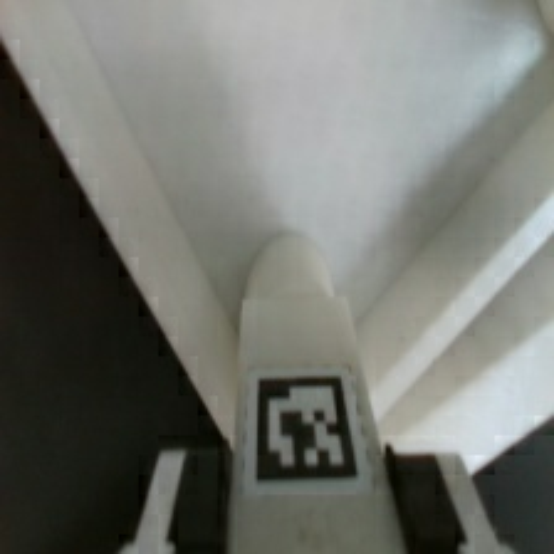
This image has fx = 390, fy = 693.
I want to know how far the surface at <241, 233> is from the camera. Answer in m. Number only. 0.139
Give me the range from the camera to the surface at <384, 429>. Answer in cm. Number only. 13.4
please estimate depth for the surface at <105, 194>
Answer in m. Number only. 0.113
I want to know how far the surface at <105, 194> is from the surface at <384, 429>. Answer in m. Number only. 0.099
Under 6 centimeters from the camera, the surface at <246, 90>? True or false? False
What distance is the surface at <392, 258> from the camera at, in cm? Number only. 14.3
